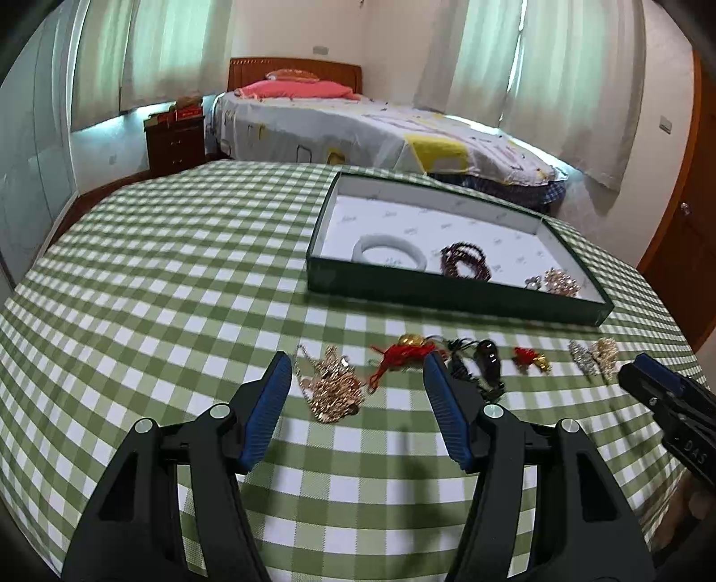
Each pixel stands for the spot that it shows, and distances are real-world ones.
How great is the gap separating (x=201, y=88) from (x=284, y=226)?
2.22 metres

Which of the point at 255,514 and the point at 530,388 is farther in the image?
the point at 530,388

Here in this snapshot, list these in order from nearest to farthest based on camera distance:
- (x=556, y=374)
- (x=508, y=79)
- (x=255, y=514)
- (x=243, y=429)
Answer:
(x=243, y=429)
(x=255, y=514)
(x=556, y=374)
(x=508, y=79)

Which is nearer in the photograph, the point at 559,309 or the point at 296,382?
the point at 296,382

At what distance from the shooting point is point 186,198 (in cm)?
32.6

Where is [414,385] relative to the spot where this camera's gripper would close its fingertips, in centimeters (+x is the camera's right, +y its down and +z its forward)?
(3.6, 2.6, 3.4)

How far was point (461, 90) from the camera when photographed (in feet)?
4.91

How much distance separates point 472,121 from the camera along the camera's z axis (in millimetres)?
1558

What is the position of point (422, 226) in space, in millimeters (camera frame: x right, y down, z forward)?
(79, -76, 327)

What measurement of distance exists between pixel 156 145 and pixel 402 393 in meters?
2.15

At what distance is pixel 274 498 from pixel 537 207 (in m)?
1.60

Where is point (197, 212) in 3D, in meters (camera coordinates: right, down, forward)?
(-0.204, -0.097, 0.296)

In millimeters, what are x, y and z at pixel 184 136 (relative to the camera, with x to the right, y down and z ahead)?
(-1236, -1085, 1449)

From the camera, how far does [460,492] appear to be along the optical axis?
112mm

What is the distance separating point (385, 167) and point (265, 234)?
0.39 meters

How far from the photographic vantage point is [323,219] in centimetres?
25.8

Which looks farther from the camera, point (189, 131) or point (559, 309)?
point (189, 131)

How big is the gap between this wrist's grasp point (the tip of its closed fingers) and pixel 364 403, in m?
0.04

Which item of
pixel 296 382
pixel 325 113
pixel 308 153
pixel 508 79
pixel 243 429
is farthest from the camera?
pixel 508 79

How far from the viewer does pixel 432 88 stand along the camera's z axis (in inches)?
66.48

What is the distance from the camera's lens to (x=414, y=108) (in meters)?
1.93

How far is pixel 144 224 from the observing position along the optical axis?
0.27 m

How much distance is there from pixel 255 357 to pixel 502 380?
172 millimetres

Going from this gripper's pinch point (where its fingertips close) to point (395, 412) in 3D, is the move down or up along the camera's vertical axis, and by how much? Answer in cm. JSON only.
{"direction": "down", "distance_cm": 3.7}

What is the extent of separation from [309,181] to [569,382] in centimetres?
42.4

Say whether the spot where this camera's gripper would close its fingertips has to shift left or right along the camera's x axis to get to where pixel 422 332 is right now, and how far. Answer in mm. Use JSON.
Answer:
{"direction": "right", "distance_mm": 47}

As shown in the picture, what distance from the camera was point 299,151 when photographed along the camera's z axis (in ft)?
2.69
